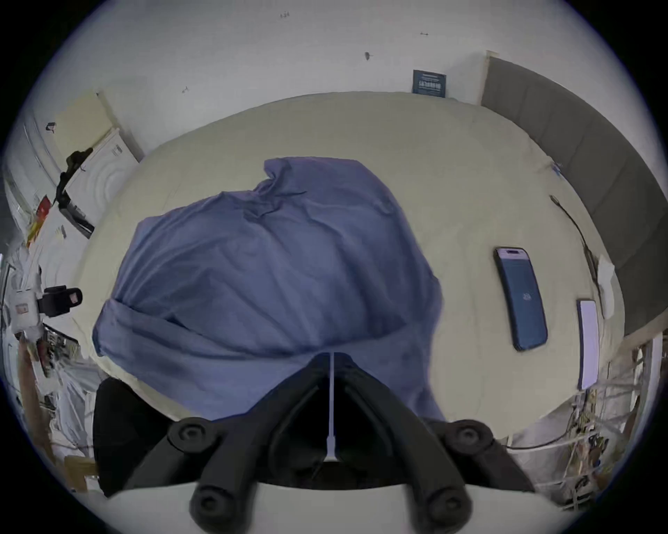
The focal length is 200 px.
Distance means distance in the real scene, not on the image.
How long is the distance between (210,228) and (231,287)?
14.1 centimetres

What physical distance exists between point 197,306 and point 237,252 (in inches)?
3.90

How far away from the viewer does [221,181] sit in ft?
1.21

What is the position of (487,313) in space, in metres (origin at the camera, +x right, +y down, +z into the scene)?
(0.188, 0.056, 0.192)

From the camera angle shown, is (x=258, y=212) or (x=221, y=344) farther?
(x=258, y=212)

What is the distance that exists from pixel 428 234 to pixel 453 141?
321 mm

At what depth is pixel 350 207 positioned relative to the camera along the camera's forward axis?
0.26 metres

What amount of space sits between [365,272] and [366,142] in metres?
0.32

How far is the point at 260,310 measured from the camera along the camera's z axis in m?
0.22

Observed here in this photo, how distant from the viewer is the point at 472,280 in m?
0.21

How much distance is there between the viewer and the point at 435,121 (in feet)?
1.36

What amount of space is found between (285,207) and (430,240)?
0.698 feet

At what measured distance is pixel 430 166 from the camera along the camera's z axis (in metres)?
0.31

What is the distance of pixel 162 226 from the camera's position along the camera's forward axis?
0.33 meters

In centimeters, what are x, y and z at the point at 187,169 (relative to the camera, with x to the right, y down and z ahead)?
(-45.0, -30.2, 44.7)

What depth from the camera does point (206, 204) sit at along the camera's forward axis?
0.34m

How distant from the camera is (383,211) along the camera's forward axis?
255 millimetres

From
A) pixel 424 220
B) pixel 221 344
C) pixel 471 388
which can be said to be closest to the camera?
pixel 471 388

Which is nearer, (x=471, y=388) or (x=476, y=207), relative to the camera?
(x=471, y=388)

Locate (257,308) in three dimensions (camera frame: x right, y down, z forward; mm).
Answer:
(-91, 49, 221)

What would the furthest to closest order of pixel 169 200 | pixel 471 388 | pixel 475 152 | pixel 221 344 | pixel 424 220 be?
pixel 169 200 > pixel 475 152 > pixel 424 220 > pixel 221 344 > pixel 471 388

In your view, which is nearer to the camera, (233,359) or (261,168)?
(233,359)

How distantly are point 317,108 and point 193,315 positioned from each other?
2.276 feet
